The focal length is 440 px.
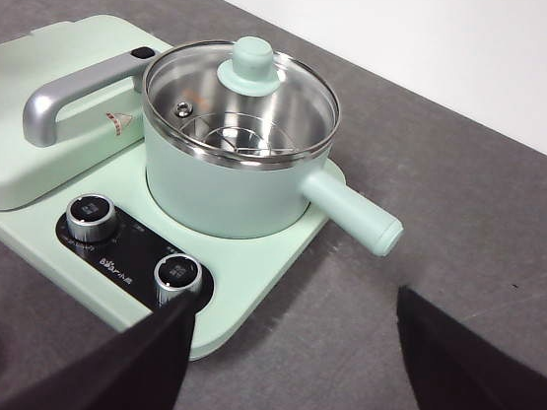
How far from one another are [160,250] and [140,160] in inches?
4.17

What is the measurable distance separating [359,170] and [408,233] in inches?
4.13

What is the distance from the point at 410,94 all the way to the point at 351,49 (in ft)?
0.419

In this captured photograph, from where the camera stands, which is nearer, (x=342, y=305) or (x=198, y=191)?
(x=198, y=191)

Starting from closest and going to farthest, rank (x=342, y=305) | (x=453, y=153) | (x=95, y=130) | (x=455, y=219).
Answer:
(x=95, y=130) → (x=342, y=305) → (x=455, y=219) → (x=453, y=153)

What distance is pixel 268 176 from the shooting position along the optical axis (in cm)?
32.2

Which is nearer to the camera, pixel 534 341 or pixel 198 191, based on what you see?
pixel 198 191

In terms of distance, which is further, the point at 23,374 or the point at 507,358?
the point at 23,374

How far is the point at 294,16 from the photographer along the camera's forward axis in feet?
2.530

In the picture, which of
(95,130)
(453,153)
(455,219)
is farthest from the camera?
(453,153)

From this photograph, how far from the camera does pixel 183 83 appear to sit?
0.381 metres

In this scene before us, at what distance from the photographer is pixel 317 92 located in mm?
385

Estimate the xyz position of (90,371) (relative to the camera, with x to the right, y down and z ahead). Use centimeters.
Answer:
(-3.3, 3.0, 8.3)

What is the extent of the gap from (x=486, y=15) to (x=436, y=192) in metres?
0.275

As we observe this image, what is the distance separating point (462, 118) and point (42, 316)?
0.621m

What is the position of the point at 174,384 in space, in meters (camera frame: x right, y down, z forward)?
(-0.023, 0.043, 0.108)

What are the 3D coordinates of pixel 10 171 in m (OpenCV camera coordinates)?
(-0.192, -0.024, 0.337)

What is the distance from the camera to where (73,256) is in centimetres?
33.3

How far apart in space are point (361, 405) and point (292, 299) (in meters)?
0.105

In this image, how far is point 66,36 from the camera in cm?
46.9

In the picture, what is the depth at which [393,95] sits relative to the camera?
699 millimetres

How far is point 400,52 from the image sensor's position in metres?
0.704

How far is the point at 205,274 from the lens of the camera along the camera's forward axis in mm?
342
